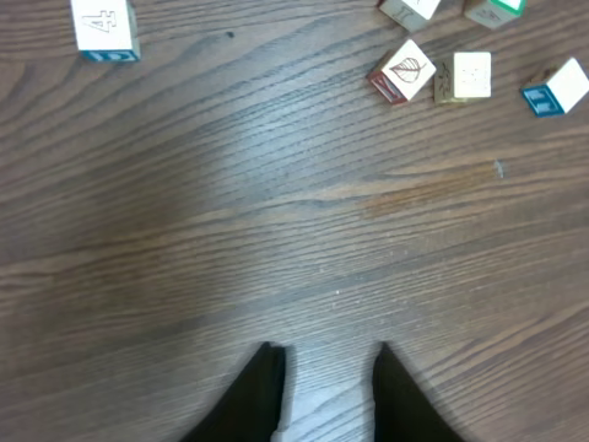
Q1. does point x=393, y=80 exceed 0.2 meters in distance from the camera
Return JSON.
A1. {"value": true}

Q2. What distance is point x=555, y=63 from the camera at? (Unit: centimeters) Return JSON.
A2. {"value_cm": 32.0}

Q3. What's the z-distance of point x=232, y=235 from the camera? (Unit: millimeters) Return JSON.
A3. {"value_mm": 297}

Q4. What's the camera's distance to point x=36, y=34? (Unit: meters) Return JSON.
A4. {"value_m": 0.258}

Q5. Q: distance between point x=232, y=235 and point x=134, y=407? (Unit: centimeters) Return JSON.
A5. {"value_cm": 14.9}

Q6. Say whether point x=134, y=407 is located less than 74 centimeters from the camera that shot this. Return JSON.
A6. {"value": true}

